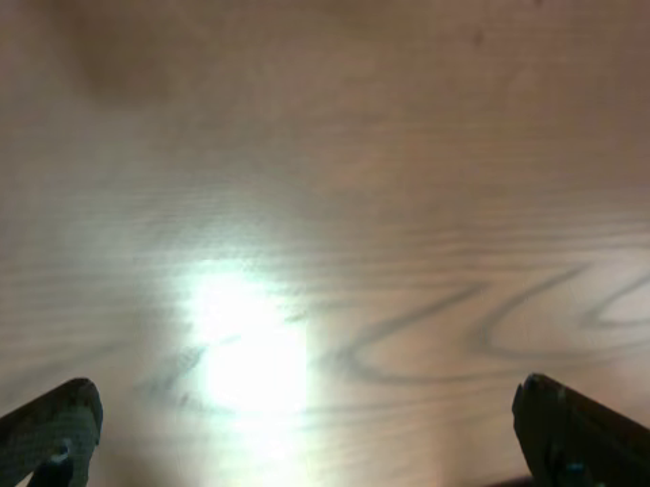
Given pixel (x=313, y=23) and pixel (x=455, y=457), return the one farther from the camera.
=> Pixel (x=455, y=457)
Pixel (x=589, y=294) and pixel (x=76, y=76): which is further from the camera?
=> Pixel (x=589, y=294)
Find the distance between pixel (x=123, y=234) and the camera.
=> 20.6 cm
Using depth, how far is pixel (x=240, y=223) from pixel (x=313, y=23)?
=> 10.0 cm
